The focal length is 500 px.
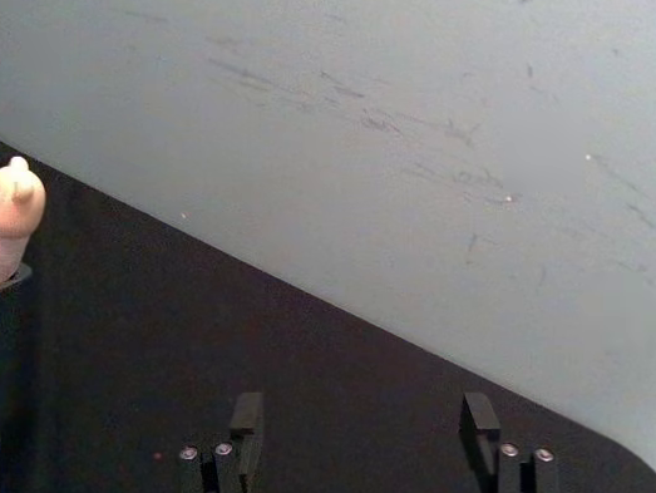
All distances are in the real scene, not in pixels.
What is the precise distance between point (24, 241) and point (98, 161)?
0.364 metres

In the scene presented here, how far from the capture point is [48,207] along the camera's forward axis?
1.416 feet

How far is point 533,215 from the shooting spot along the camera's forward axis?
1.253ft

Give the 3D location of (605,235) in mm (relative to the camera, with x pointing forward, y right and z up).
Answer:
(371, 212, 9)

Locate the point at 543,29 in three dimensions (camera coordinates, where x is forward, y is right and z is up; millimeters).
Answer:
(335, 148, 149)

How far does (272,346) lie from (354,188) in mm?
147

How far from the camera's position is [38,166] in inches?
19.15

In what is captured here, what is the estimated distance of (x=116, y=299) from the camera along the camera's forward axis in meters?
0.366

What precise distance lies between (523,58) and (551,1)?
3.8cm

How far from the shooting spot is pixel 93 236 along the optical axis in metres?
0.419

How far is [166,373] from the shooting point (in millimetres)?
327

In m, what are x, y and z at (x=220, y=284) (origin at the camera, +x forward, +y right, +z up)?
(0.420, -0.091, -0.032)

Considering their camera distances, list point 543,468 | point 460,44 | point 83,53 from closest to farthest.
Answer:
point 543,468 → point 460,44 → point 83,53

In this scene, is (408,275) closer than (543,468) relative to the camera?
No

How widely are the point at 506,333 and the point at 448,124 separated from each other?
186 millimetres

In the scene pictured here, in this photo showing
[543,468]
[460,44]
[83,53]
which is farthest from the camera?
[83,53]

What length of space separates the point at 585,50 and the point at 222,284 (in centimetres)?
32.5

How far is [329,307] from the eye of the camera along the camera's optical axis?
0.440 metres

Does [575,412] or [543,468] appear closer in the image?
[543,468]

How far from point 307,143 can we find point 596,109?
0.220 meters

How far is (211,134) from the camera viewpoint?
1.453ft

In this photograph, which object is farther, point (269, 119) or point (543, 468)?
point (269, 119)

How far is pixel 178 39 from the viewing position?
16.56 inches
